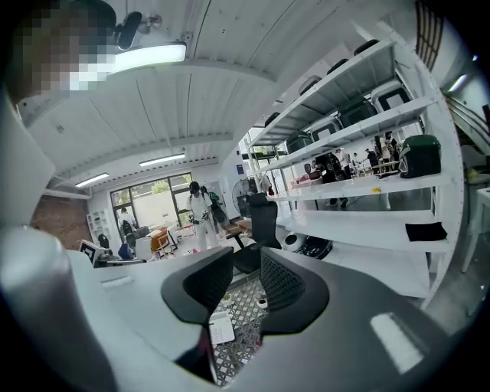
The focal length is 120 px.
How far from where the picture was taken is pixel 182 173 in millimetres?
4376

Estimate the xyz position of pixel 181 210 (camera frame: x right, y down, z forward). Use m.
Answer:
(-2.551, 0.713, 4.232)

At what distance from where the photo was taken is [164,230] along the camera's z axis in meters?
2.541

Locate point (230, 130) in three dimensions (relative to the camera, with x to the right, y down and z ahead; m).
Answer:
(-0.404, -1.698, 2.889)

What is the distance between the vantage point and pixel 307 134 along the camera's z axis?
108.0cm

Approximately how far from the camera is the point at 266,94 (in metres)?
1.670

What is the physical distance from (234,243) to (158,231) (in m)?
2.012

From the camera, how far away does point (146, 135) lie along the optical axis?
1866mm

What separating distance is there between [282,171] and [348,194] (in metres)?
1.358

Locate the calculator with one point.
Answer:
(221, 329)

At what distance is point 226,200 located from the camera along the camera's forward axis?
463.6cm

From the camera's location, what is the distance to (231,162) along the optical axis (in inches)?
204.22

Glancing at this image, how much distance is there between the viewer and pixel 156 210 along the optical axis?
371.8 centimetres

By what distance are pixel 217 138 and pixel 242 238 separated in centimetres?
265.4

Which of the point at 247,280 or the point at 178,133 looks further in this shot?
the point at 178,133

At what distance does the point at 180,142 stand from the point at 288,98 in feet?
18.143

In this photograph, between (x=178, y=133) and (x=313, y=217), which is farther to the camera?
(x=178, y=133)

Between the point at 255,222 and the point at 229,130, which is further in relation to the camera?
the point at 229,130
